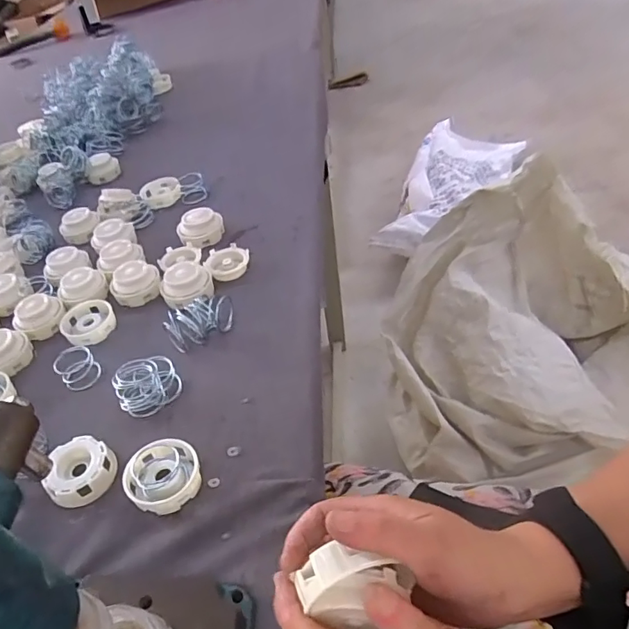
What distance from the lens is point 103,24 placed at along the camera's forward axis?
76.94 inches

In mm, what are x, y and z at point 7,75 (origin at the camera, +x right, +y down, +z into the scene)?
(-998, -761, 1539)

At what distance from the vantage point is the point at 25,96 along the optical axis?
56.86 inches

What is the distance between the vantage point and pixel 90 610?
0.708 feet

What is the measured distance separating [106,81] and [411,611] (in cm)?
113.4

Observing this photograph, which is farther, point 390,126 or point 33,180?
point 390,126

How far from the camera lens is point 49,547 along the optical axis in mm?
362

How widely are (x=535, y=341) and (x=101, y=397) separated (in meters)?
0.641

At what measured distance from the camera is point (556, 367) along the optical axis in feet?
2.614

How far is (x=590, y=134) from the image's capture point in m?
2.369

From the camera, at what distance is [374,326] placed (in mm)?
1640

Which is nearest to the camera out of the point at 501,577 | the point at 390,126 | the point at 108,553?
the point at 501,577

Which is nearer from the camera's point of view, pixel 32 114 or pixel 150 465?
pixel 150 465

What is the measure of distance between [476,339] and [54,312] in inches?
24.65

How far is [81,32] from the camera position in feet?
6.306

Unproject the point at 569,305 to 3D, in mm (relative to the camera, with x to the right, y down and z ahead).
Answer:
(429, -5, 942)

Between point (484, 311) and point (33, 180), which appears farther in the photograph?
point (33, 180)

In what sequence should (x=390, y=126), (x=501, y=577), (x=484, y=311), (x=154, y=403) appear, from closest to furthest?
(x=501, y=577), (x=154, y=403), (x=484, y=311), (x=390, y=126)

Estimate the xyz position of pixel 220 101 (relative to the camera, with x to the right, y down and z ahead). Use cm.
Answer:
(-23.9, -50.3, 122.7)

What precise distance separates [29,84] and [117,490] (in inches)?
61.92

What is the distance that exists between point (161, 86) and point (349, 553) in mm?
1276

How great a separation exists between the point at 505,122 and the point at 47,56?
195.7cm

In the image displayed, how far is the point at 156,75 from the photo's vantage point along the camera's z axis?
1.238 meters
